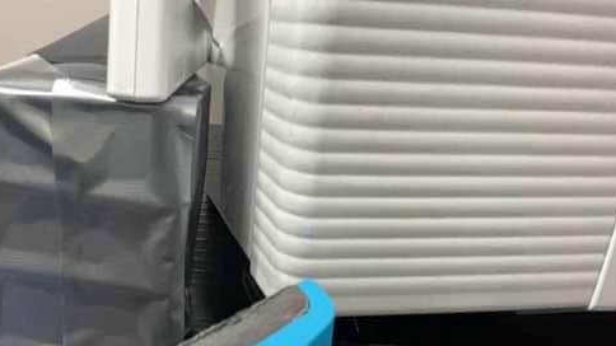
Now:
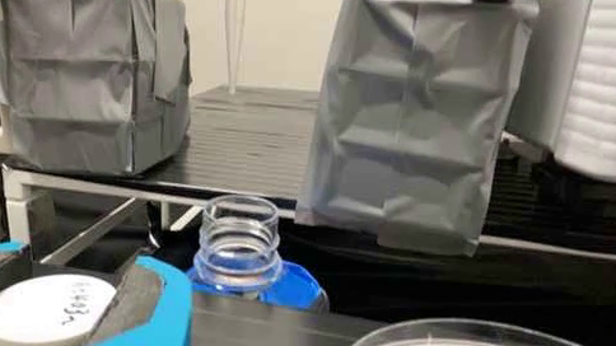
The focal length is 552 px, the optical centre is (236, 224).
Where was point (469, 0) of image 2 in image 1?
[113, 99]
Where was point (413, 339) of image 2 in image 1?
out of view
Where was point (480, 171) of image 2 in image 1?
[166, 297]
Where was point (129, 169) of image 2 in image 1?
out of view
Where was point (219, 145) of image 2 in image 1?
out of view
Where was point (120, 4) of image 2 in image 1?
out of view
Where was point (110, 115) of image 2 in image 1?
out of view
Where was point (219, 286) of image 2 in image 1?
out of view
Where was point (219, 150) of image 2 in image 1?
out of view
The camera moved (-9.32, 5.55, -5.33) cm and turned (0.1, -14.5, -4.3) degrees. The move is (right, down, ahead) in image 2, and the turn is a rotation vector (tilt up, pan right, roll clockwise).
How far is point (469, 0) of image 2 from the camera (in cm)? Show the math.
Same point in image 1: (113, 99)
Lens distortion: small
Without the rotation = (113, 99) rotated by (-0.1, 14.5, 4.3) degrees = (264, 99)
Disparity in x = 264 - 469 = -205 px
Pixels from centre = 264 - 236 = 28 px
Depth = (focal length * move right - pixels from centre * move ahead) / disparity = (552 * (-9.32) - 28 * (-5.33)) / (-205) = (-5144.64 - (-149.24)) / (-205) = -4995.4 / (-205) = 24.4 cm
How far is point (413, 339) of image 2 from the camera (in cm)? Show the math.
Same point in image 1: out of view, so can't triangulate
Estimated depth: about 17.6 cm
